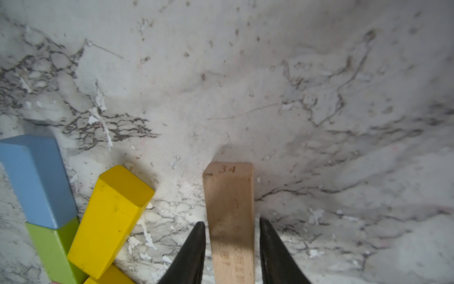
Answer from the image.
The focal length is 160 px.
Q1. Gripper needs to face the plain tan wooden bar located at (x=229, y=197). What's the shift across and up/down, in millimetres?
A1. right by 0 mm; up by 32 mm

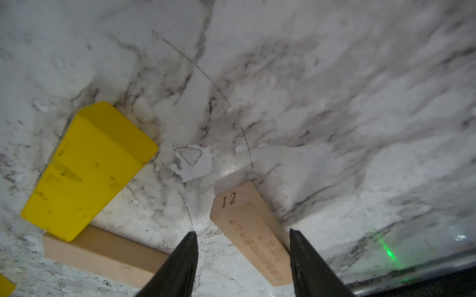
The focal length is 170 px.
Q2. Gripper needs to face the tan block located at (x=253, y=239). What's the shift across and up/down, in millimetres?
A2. right by 7 mm; up by 7 mm

